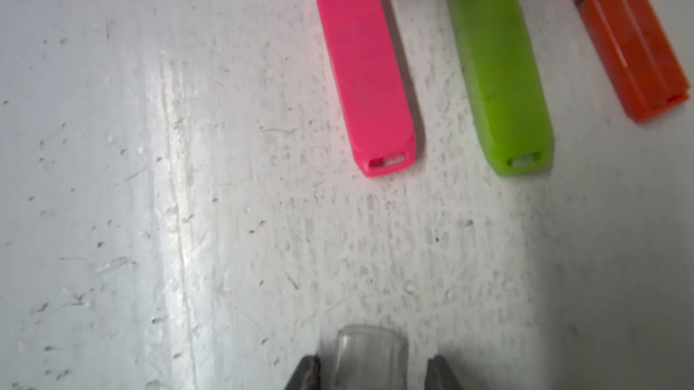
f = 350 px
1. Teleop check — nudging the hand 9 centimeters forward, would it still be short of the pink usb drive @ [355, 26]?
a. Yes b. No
b. No
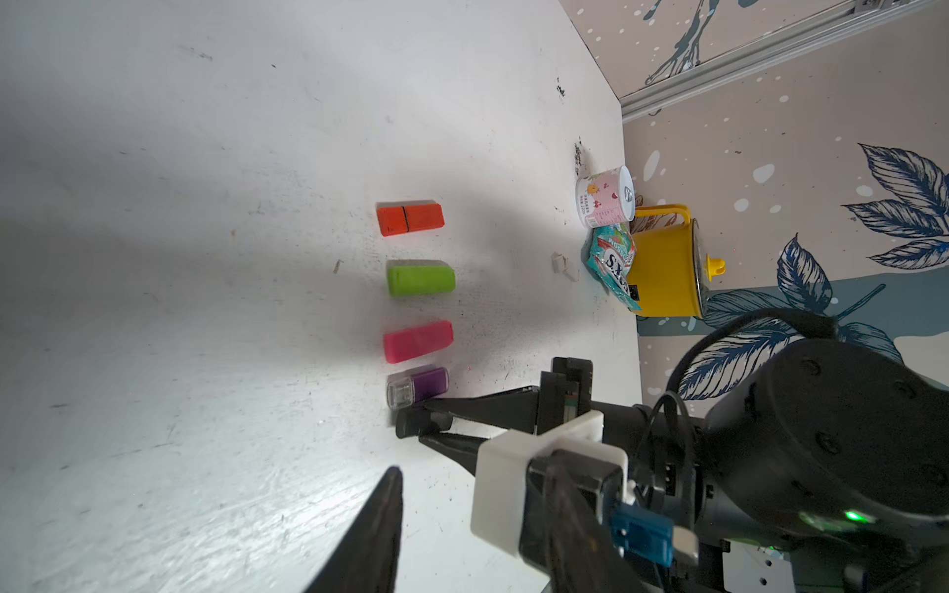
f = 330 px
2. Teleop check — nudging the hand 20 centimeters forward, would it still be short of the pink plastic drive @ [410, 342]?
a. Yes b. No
b. No
